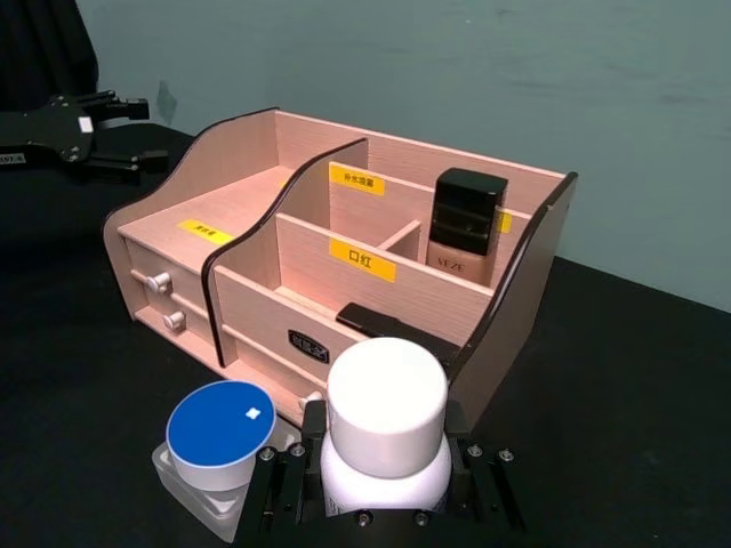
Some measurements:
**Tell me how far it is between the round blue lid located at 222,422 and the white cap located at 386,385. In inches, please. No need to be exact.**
approximately 5 inches

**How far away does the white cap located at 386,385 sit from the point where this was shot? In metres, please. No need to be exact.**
approximately 0.12 metres

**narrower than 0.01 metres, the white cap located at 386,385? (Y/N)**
N

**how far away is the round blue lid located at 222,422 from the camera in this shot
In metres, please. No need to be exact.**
approximately 0.23 metres

